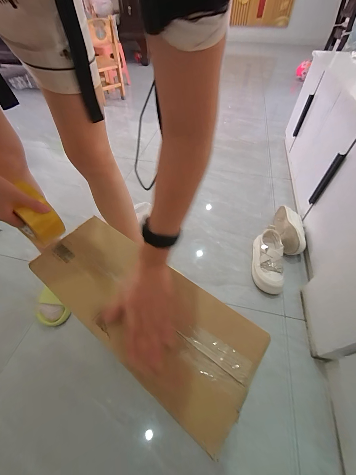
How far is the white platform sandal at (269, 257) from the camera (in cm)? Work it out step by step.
Endpoints: (267, 228), (269, 294)
Physical span ≈ 25.1 cm
Span in pixels = √((269 - 267)² + (294 - 228)²) = 66 px
Focal length ≈ 210 px
Depth = focal length × physical span / span in pixels = 210 × 25.1 / 66 = 79.9 cm
